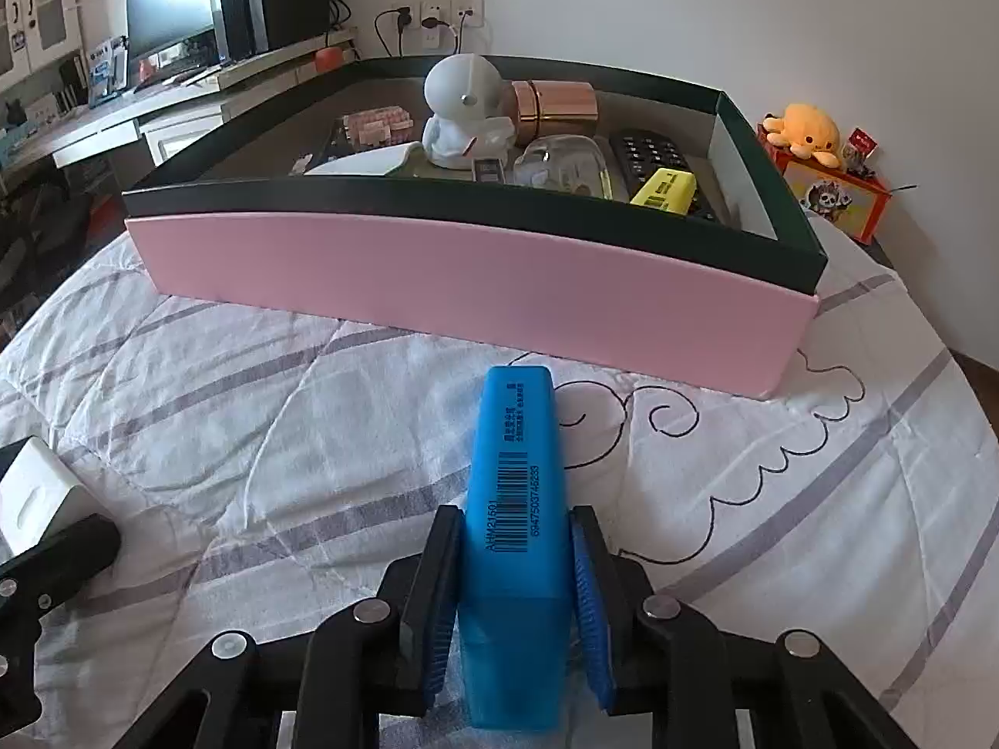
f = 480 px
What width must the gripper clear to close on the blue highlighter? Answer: 0.9in
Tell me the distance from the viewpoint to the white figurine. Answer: 8.0in
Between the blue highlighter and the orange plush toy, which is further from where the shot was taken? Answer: the orange plush toy
